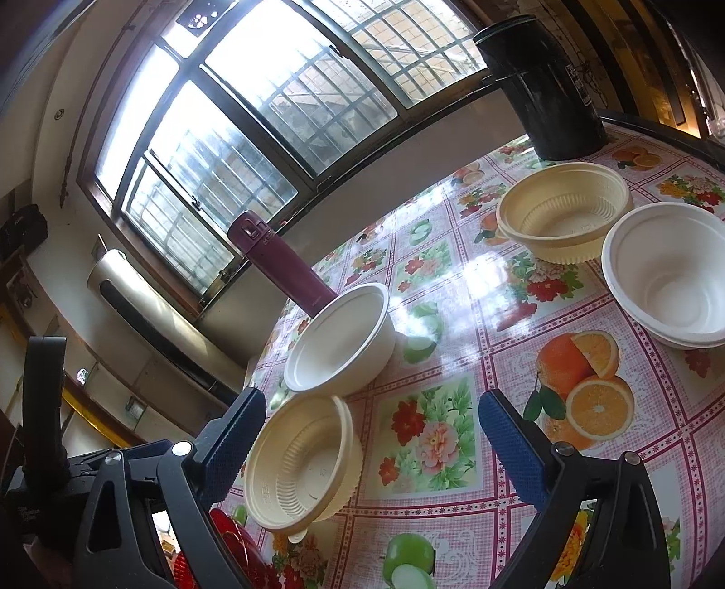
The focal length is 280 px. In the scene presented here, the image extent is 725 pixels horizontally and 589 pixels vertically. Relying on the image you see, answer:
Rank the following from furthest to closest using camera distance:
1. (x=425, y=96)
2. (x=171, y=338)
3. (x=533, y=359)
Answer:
(x=171, y=338) > (x=425, y=96) > (x=533, y=359)

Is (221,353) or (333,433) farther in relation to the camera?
(221,353)

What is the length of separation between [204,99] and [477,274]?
1.712 m

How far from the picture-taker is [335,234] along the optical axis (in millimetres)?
1330

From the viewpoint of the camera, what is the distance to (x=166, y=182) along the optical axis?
1271 millimetres

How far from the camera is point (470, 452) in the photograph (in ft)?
0.544

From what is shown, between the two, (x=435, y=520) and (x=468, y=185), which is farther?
(x=468, y=185)

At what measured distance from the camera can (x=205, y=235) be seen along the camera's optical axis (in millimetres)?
1609

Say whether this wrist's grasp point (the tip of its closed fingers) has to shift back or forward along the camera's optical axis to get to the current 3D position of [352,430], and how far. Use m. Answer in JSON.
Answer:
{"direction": "forward", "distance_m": 0.065}

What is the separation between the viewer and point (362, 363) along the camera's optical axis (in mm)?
243

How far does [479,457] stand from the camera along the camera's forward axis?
159 mm

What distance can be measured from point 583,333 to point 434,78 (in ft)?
4.707

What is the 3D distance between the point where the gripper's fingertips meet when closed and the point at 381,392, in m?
0.142

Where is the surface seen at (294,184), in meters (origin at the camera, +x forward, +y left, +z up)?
(1.326, 0.400, 0.676)

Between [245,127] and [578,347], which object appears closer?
[578,347]

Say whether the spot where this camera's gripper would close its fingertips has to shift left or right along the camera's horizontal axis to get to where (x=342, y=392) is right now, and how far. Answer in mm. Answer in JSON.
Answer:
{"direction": "left", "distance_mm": 28}

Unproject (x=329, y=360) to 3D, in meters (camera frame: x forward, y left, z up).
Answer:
(0.346, 0.051, -0.061)

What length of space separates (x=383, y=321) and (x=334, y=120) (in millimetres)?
1388

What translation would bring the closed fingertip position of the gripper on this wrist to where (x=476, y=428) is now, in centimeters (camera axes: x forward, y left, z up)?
(4.6, -7.4, -4.6)

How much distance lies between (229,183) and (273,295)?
75.1 cm

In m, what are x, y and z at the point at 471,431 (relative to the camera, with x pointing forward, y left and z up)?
(0.177, -0.072, -0.084)

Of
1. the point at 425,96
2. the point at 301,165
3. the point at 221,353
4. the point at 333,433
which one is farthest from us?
the point at 221,353

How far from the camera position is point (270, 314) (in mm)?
1709

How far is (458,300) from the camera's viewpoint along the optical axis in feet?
0.929

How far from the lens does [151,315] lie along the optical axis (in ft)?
4.694

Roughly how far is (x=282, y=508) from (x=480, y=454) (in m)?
0.190

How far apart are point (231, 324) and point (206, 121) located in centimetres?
136.4
